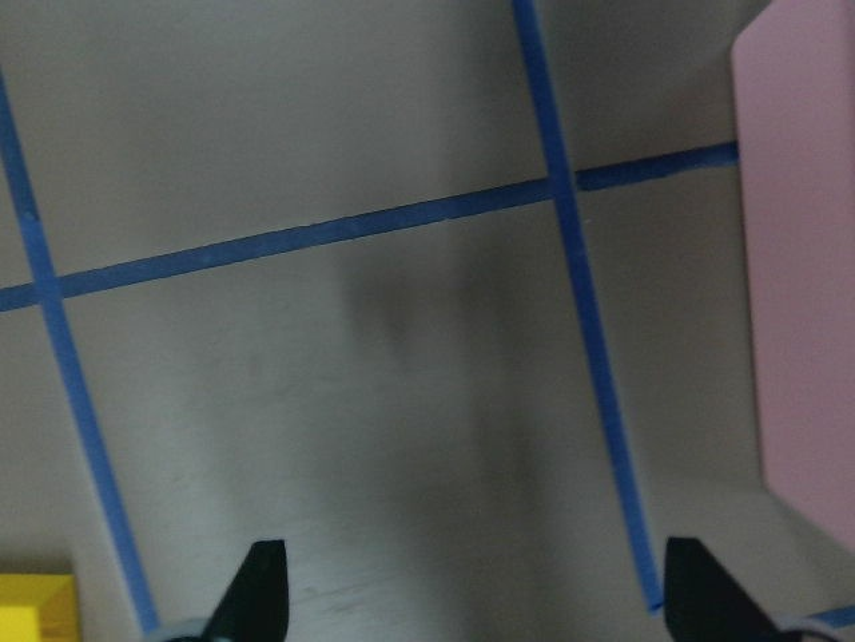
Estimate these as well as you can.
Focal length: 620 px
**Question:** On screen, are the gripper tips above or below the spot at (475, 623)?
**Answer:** In the 2D image, the gripper tips are above the spot at (475, 623).

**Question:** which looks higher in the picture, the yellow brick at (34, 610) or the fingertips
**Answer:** The fingertips are higher in the picture.

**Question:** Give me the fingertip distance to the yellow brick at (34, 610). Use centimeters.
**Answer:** About 22 cm from the yellow brick at (34, 610).

